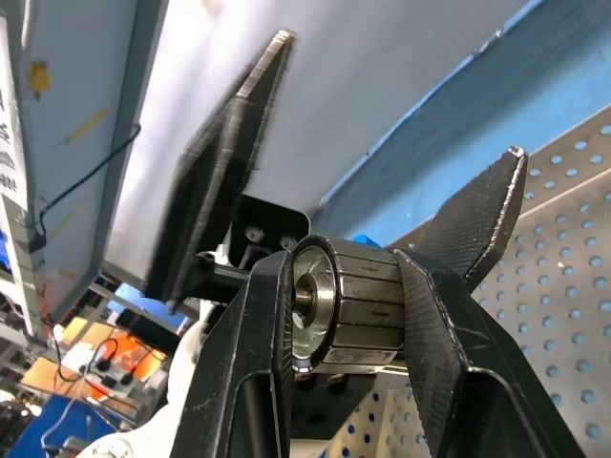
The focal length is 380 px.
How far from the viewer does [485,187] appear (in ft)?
0.343

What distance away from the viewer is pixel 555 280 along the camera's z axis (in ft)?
0.691

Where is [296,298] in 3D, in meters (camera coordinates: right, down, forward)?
(-0.001, 0.016, 0.093)

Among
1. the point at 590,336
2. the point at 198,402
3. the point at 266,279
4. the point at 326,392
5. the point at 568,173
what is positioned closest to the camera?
the point at 198,402

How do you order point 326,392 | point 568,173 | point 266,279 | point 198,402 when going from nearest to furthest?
point 198,402 < point 266,279 < point 326,392 < point 568,173

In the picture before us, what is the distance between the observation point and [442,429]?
0.214 feet

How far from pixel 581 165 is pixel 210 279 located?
0.236m

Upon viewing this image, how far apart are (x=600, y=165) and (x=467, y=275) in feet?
0.602

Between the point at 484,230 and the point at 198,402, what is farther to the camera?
the point at 484,230

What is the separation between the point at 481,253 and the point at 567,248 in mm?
155

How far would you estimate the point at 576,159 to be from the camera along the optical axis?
234 millimetres

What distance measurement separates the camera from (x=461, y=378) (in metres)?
0.061

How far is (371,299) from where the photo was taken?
8.7 centimetres

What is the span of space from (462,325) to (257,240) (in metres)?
0.117

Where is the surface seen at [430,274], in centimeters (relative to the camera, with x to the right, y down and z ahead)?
(2.8, 0.9, 8.0)

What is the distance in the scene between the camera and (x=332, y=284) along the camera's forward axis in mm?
89

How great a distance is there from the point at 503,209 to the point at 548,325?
0.145m

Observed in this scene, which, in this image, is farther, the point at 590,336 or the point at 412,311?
the point at 590,336

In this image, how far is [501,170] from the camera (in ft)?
0.328

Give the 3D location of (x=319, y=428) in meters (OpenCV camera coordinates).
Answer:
(0.006, 0.069, 0.130)

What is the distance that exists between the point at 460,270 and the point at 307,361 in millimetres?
49

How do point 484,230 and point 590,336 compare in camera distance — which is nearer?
point 484,230

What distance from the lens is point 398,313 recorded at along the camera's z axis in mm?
89
